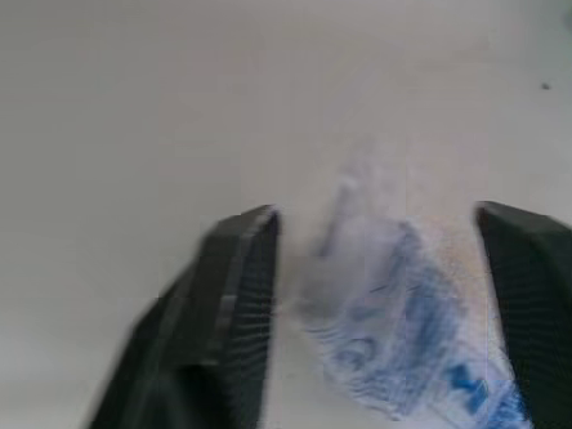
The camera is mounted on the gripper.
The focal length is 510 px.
So how far is pixel 305,257 from the blurred white-and-blue tube at 428,387?

38 mm

Has the blurred white-and-blue tube at 428,387 got more than 200 mm of space between it and the camera? Answer yes or no.

No

How far back from the lens is pixel 450,396?

106 mm

Range to pixel 308,240?

105 mm

